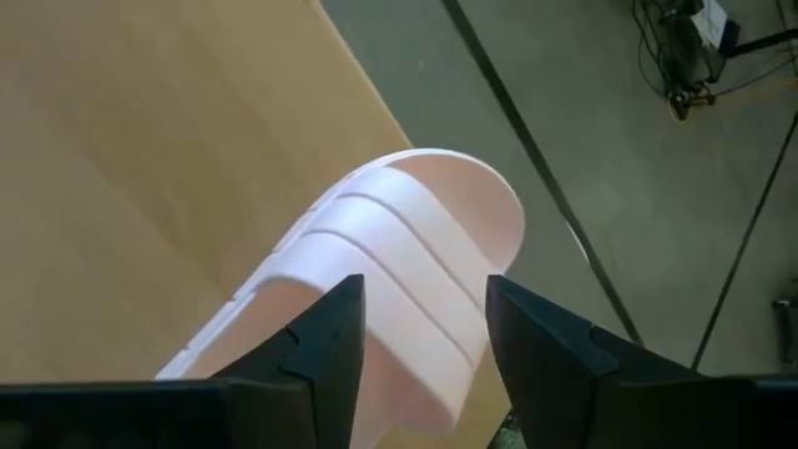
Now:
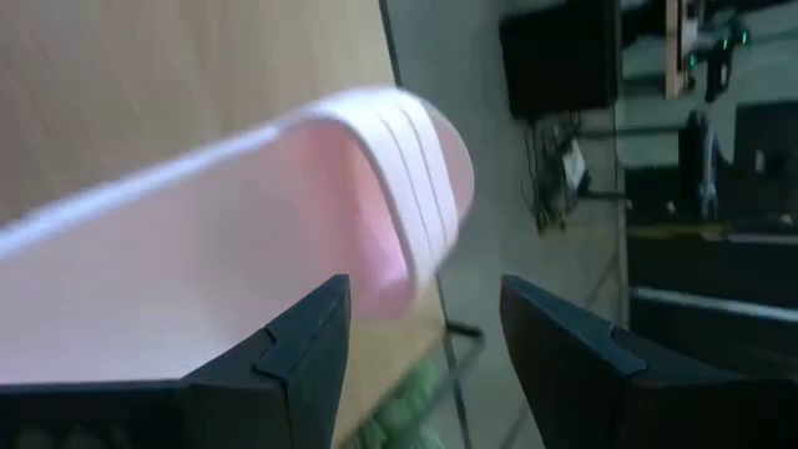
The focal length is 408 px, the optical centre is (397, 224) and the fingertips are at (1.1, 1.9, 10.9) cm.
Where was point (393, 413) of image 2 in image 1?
[500, 448]
